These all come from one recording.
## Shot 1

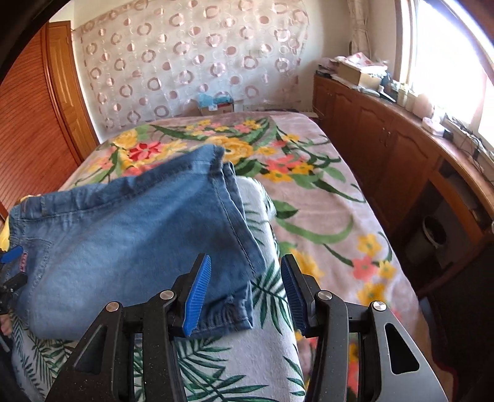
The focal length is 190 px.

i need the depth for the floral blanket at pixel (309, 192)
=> 623 mm
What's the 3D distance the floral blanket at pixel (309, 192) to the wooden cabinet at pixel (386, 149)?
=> 708 mm
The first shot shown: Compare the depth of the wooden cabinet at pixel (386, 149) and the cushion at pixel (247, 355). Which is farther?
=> The wooden cabinet
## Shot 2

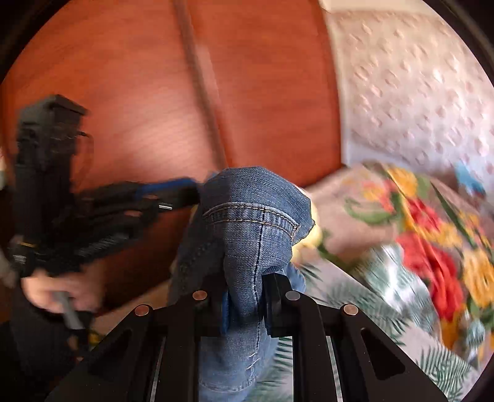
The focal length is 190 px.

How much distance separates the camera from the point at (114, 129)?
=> 444 mm
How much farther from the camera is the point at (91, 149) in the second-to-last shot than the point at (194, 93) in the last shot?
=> 1011 mm
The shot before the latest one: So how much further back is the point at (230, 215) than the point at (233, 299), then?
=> 48 mm
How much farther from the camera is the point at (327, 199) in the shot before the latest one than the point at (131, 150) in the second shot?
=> 96 mm
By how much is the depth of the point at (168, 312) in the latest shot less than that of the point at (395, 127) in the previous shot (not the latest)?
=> 664 mm
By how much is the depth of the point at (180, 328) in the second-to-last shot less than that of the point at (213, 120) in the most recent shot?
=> 514 mm
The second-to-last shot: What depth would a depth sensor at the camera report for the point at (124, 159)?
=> 837 mm
